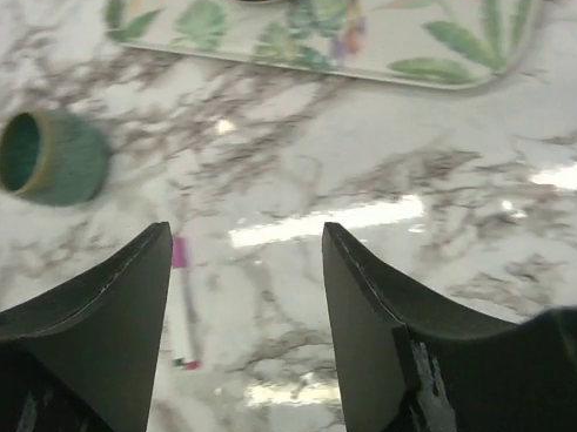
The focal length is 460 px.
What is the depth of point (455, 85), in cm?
33.9
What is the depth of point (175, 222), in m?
0.46
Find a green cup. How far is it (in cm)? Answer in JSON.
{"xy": [52, 154], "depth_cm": 45.1}
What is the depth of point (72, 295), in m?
0.09
